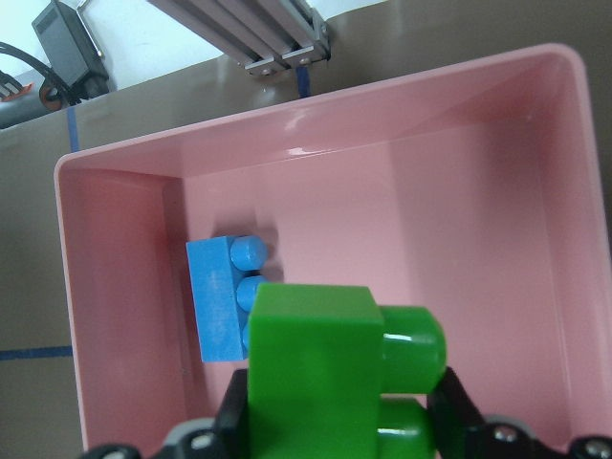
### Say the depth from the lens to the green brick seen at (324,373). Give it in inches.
I'd say 4.9 in.

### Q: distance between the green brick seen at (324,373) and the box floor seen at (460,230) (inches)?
Around 8.4 in, point to point.

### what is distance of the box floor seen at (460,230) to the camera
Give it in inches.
I'd estimate 12.2 in.

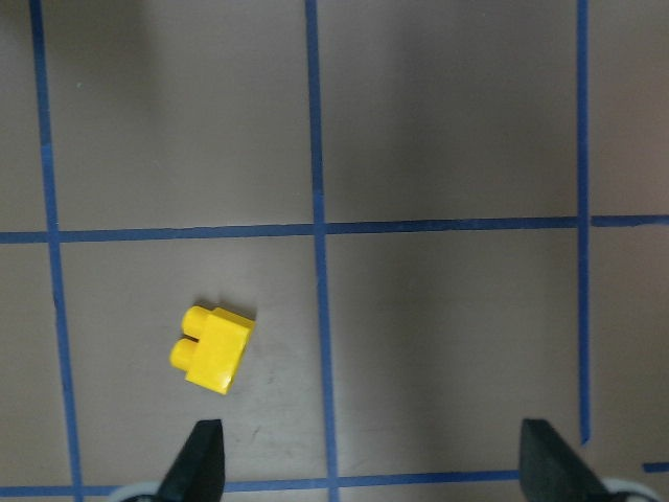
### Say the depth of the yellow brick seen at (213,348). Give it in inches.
I'd say 16.3 in.

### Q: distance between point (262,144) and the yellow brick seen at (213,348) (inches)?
Around 7.2 in, point to point.

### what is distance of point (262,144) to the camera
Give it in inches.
I'd estimate 17.0 in.

